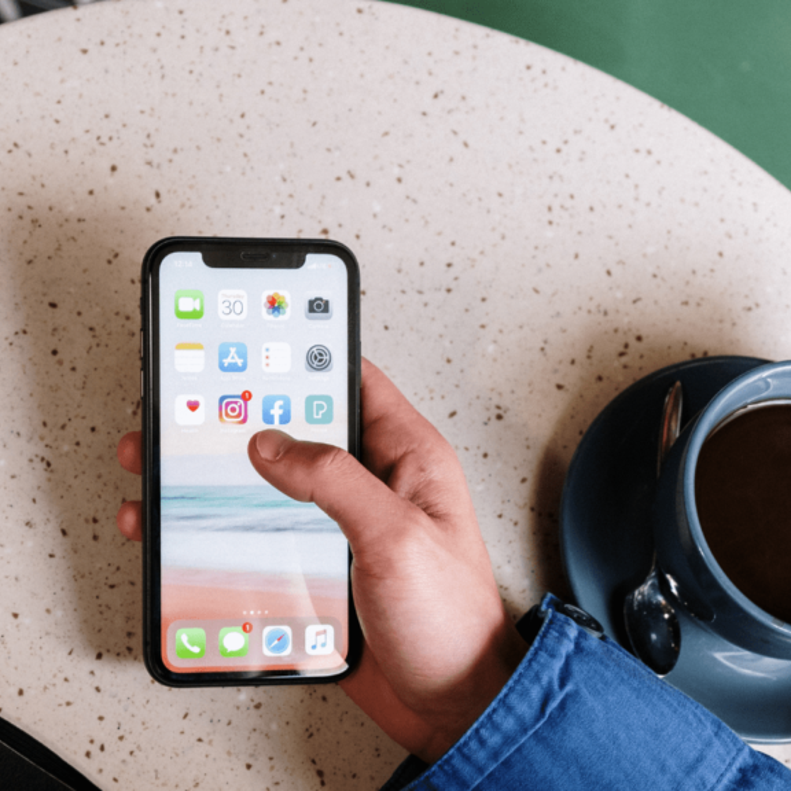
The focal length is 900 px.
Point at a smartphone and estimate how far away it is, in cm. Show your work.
Position in the image: (205, 478)
Edge pixels: (242, 681), (247, 242)
Apparent span = sqrt((247 - 242)^2 + (681 - 242)^2) = 439 px
Actual span: about 15.9 cm
Distance from the camera = focal length * actual span / apparent span = 900 * 15.9 / 439 = 32.6 cm
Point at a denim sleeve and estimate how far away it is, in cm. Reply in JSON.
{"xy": [595, 728], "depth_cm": 29.3}
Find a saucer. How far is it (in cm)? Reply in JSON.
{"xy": [703, 654], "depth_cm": 31.9}
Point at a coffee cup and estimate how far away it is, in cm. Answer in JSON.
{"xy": [783, 526], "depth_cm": 32.2}
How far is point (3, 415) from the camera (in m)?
0.335
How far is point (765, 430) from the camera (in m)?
0.324
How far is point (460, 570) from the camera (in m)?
0.314
